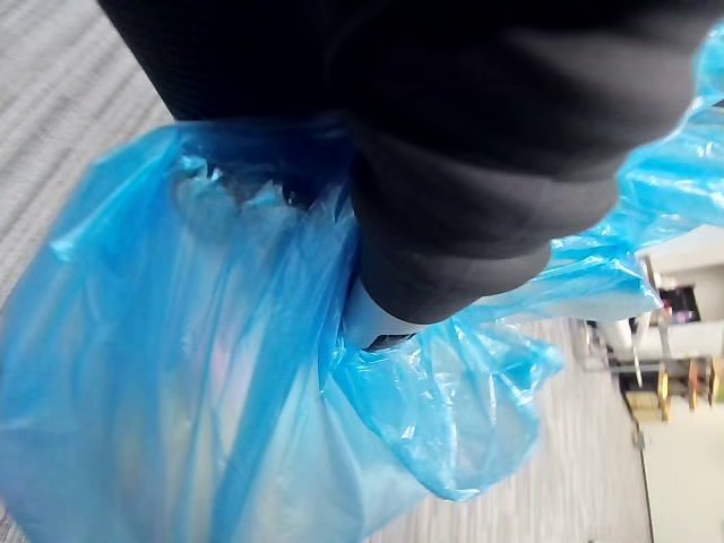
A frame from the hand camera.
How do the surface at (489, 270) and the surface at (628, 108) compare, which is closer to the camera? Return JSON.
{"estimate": "surface at (628, 108)"}
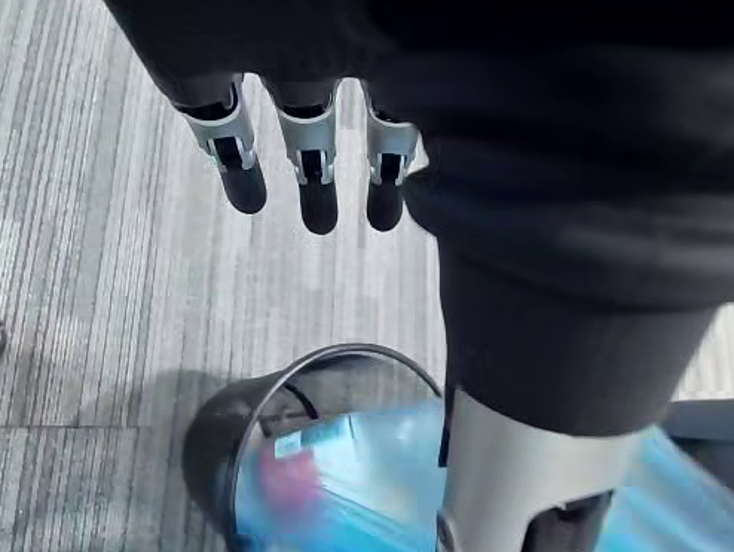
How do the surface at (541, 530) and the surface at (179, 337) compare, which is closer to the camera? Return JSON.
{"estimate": "surface at (541, 530)"}
